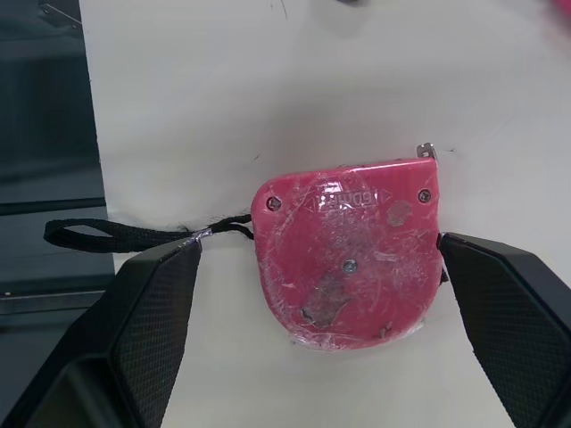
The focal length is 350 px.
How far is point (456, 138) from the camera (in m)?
0.118
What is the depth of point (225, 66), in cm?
11.8
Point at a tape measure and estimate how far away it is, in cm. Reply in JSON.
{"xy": [347, 253], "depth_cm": 9.7}
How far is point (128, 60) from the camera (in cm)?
11.6
